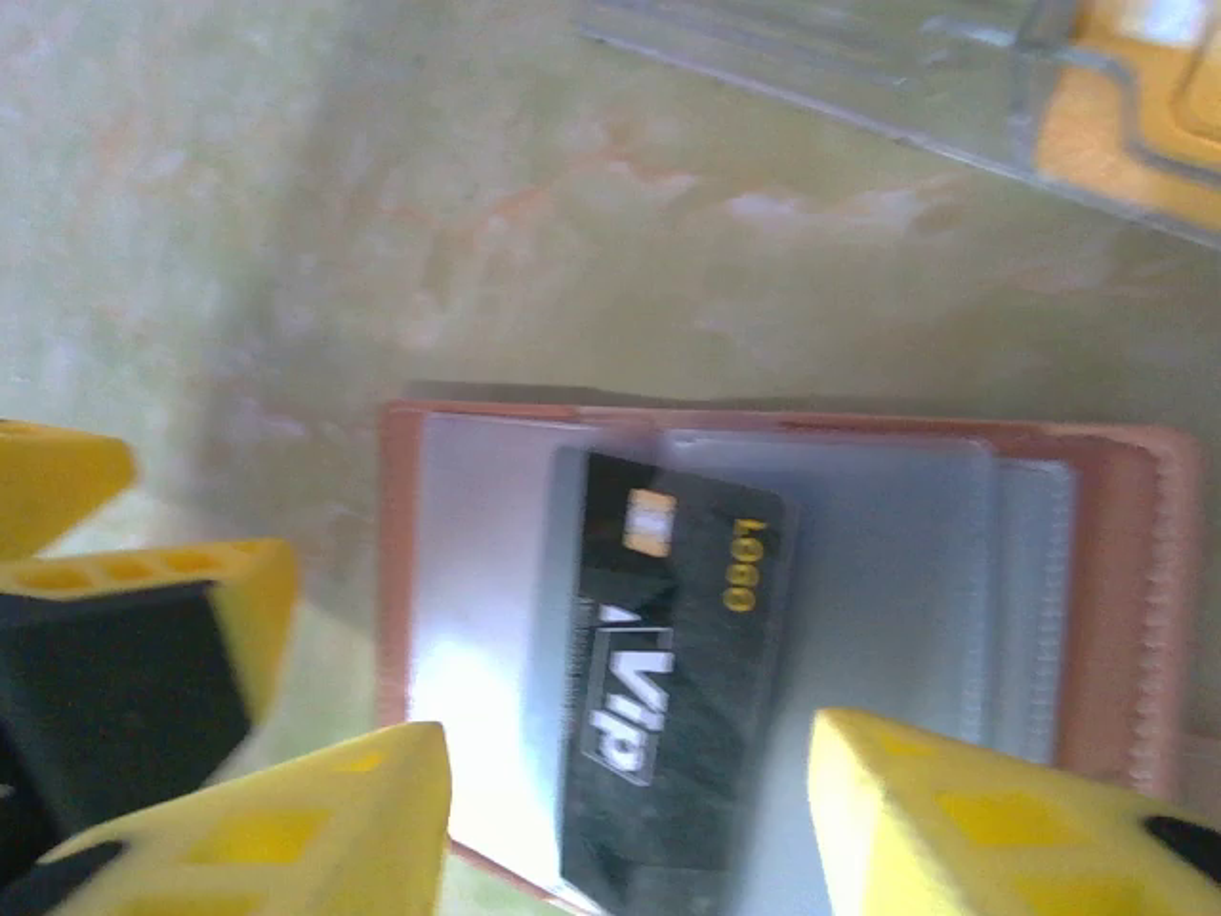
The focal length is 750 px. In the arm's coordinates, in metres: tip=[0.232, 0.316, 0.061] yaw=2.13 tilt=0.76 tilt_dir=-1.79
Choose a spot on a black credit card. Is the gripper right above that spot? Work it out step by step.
Black credit card: at (670, 666)
Going straight down, the gripper lands at: (767, 683)
Error right in the picture: about -0.018 m
Error up in the picture: about 0.002 m
Picture right, in the arm's axes = (cos(yaw), sin(yaw)) = (cos(2.13), sin(2.13)) = (-0.531, 0.848)
Picture up, in the arm's axes = (-sin(yaw), cos(yaw)) = (-0.848, -0.531)
Move = error right * picture right + error up * picture up = -0.018 * (-0.531, 0.848) + 0.002 * (-0.848, -0.531) = (0.008, -0.016) m
Target = tip + move = (0.232, 0.316) + (0.008, -0.016) = (0.240, 0.300) m
Length of the move = sqrt(0.008^2 + (-0.016)^2) = 0.018 m
Lined up (within 0.02 m)? 0.018 < 0.02, so yes
